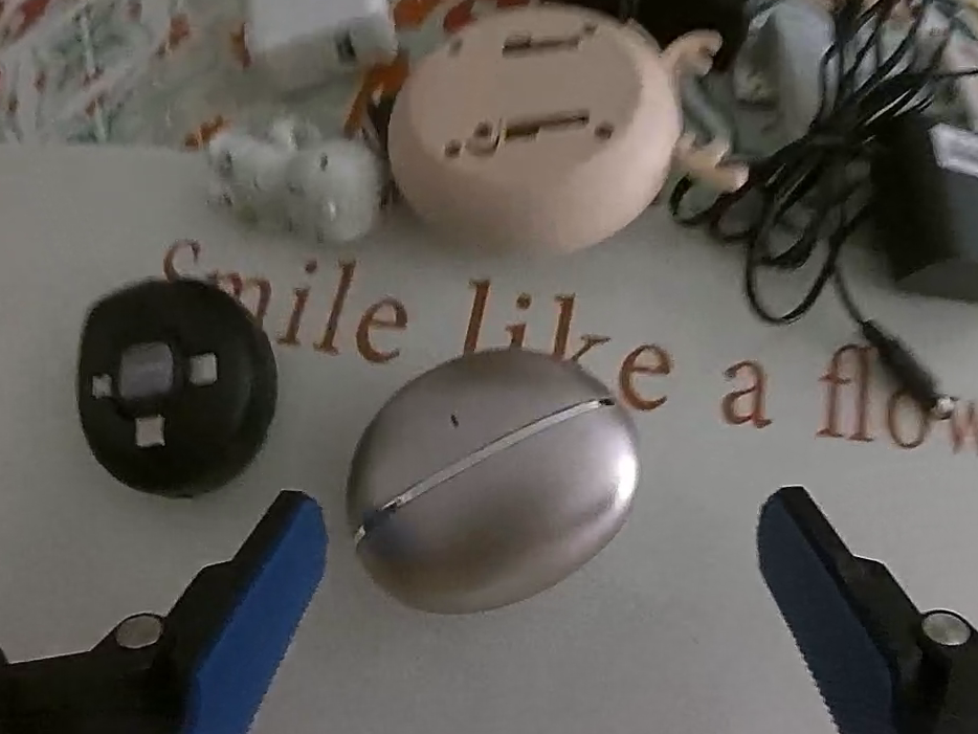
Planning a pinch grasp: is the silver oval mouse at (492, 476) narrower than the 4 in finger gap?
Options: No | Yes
Yes
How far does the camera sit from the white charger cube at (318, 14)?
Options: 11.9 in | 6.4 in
6.4 in
